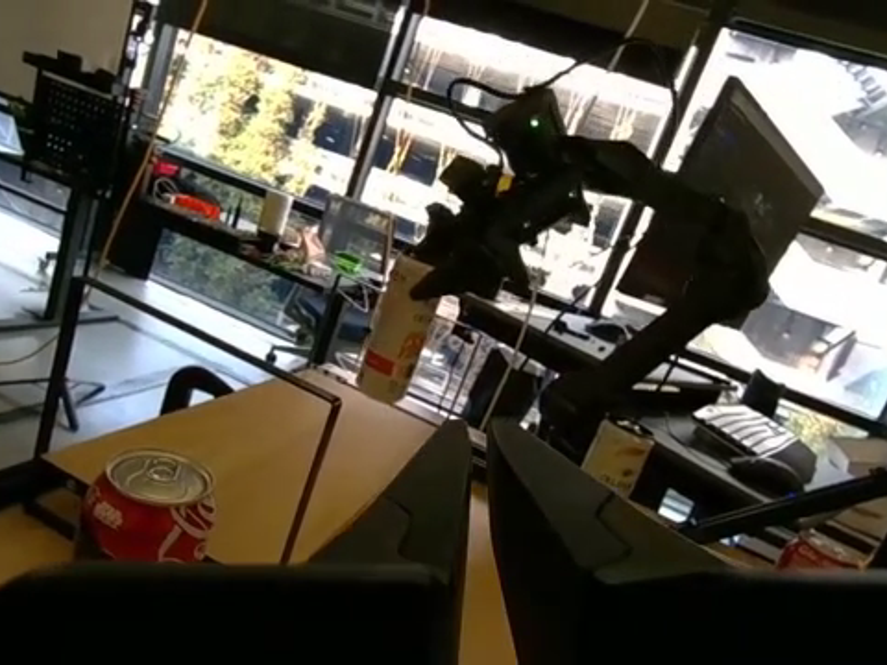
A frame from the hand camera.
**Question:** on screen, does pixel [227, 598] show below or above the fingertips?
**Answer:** below

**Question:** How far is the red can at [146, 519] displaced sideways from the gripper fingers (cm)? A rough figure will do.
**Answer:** left by 14

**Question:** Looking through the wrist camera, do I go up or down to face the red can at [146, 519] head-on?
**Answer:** down

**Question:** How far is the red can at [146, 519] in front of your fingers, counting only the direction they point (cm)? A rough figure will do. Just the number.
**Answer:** 14

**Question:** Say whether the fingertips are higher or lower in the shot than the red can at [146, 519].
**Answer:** higher

